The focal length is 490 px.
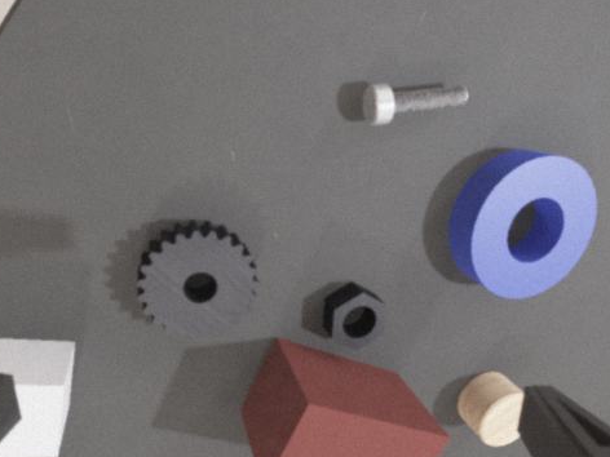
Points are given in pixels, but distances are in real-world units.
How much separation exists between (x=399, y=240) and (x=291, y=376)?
0.080 metres

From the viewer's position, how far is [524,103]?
0.736 ft

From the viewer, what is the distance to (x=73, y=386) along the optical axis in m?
0.201

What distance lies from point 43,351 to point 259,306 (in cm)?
8.6

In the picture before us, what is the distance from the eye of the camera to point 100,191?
182 millimetres

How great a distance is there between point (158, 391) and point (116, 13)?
0.151 m

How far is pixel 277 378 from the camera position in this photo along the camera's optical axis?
20.6cm

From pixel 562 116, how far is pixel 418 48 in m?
0.085

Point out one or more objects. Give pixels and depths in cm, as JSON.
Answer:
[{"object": "block", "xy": [35, 391], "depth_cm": 16.5}, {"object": "gear", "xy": [200, 301], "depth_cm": 19.1}, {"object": "bolt", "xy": [388, 102], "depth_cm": 18.9}, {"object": "nut", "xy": [359, 327], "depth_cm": 22.8}, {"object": "cylinder", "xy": [491, 408], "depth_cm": 24.8}]

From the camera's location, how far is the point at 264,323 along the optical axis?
219 mm

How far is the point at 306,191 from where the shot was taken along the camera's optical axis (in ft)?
0.675

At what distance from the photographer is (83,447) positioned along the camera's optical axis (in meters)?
0.210

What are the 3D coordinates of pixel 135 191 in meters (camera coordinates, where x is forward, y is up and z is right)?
(0.185, 0.014, -0.064)

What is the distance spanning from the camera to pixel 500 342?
0.267m

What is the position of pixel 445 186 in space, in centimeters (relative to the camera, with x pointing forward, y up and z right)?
(22.5, 1.9, 6.5)
